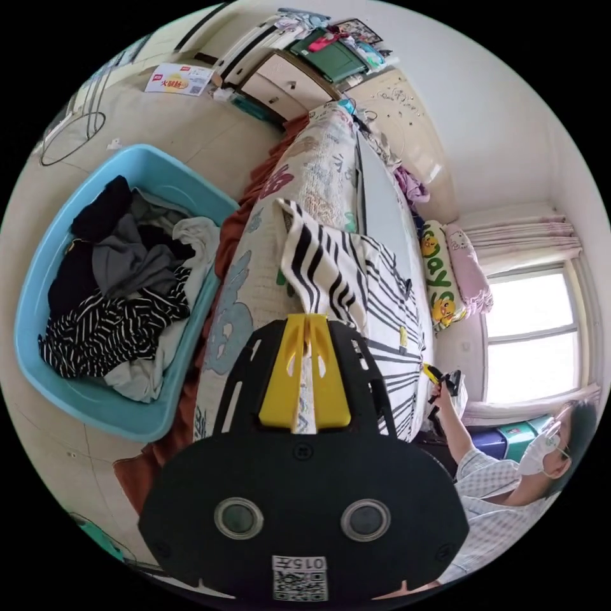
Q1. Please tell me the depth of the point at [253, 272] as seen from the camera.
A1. 22.6 centimeters

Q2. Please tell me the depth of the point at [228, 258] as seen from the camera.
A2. 33.6 centimeters

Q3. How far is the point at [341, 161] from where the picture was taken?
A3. 42.2 centimeters

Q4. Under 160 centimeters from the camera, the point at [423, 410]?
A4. yes

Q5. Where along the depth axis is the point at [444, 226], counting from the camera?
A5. 137.3 centimeters

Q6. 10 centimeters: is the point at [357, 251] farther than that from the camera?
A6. yes

